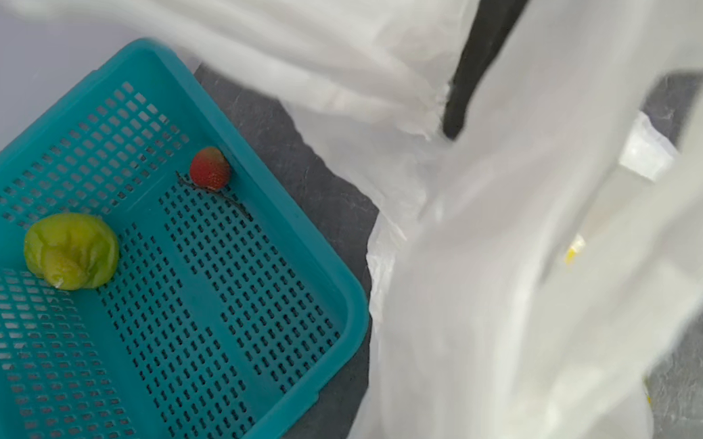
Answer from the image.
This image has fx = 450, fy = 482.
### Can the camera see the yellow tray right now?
no

### dist the spot at (83, 354) to the spot at (142, 170) (meters)?
It's about 0.178 m.

### Guess how far the spot at (185, 129) is from the lens. Report lengths in meters.
I'd estimate 0.515 m.

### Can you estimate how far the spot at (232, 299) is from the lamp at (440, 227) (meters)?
I don't see a lamp.

### Depth to the strawberry, please. Report lengths in meters.
It's roughly 0.478 m from the lens.

